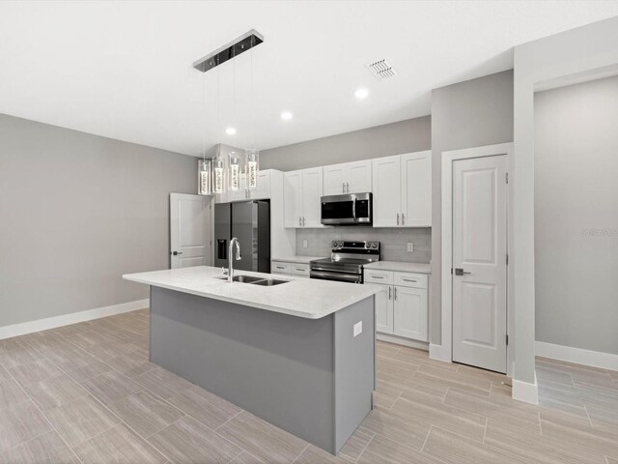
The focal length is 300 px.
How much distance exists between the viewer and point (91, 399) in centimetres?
247

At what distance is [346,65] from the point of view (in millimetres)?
2775

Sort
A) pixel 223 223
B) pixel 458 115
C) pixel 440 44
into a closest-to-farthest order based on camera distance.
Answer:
pixel 440 44 < pixel 458 115 < pixel 223 223

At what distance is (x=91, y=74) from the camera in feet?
9.48

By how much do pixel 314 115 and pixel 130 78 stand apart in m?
2.10

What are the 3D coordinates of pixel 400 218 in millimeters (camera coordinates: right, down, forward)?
(1184, -169, 3912)

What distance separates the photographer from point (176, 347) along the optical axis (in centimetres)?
292

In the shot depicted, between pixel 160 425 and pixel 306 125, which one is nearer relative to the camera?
pixel 160 425

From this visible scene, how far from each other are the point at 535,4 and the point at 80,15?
124 inches

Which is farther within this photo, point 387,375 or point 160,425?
point 387,375

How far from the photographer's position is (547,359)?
3.20 meters

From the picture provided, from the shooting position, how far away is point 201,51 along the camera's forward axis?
8.38 ft

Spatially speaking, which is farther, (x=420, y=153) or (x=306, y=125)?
(x=306, y=125)

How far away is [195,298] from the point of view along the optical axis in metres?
2.74

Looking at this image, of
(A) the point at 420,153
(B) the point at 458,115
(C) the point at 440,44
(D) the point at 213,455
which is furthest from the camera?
(A) the point at 420,153

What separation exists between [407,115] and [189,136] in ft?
10.9

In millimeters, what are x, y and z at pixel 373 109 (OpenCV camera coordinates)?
(812, -1545, 3814)

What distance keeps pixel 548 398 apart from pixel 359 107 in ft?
11.3

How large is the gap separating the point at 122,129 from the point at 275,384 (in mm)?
4296

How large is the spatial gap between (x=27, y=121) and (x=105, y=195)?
1.31 m

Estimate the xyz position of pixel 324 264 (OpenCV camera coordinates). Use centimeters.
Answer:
(22, 44, 409)

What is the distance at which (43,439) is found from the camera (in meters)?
2.02

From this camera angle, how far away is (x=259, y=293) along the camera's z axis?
7.11 ft
